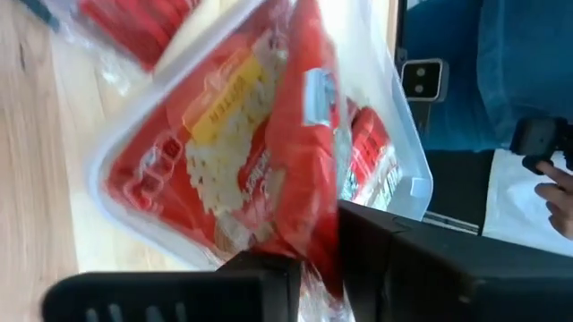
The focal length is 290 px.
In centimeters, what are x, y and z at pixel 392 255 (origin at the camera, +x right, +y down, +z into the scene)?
(2.2, 2.0, 6.2)

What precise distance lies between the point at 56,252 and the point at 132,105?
3.52 inches

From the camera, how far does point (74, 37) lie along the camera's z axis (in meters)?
0.147

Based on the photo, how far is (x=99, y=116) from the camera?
0.160 m

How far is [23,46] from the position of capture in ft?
0.446

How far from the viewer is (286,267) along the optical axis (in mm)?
66

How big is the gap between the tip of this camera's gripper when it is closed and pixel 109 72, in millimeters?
141

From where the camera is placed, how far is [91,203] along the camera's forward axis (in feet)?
0.532

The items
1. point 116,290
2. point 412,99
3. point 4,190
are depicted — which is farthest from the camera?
point 412,99

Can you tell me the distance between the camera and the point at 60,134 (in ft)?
0.489

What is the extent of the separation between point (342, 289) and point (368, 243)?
2.5 centimetres

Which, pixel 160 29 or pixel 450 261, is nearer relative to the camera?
pixel 450 261

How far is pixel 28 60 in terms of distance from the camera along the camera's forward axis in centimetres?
13.8

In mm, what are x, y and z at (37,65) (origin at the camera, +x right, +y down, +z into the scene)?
(-123, -48, 140)

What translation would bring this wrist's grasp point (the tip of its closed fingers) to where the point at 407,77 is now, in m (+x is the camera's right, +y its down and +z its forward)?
(0.138, -0.127, 0.251)

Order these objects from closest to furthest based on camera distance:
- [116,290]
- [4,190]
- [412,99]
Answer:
[116,290], [4,190], [412,99]

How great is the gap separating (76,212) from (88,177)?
0.020 metres

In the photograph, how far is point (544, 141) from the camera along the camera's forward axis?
37.8 centimetres

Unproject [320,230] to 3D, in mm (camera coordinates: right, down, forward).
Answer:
(9, 18, 80)

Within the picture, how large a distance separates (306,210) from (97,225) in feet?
0.475

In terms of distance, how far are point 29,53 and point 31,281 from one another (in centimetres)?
11.4

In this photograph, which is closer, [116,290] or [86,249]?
[116,290]

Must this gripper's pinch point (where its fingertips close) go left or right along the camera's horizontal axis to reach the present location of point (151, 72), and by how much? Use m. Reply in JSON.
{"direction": "left", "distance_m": 0.093}

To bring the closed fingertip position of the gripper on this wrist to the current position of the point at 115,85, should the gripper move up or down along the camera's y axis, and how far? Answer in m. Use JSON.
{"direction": "up", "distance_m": 0.064}

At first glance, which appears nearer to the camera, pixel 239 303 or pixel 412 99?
pixel 239 303

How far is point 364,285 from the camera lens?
0.222 feet
